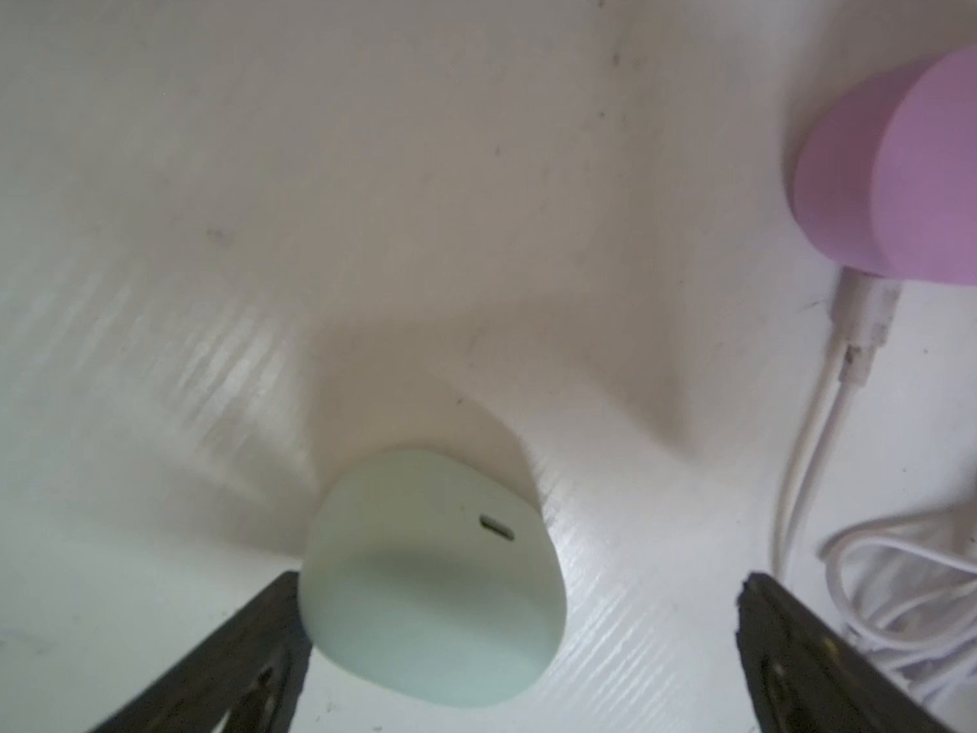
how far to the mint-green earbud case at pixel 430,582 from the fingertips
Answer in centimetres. 2.6
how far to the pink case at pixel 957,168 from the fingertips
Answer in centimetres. 11.6
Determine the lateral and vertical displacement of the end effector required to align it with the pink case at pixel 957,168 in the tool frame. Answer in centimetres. right: 8.1 / up: 7.9
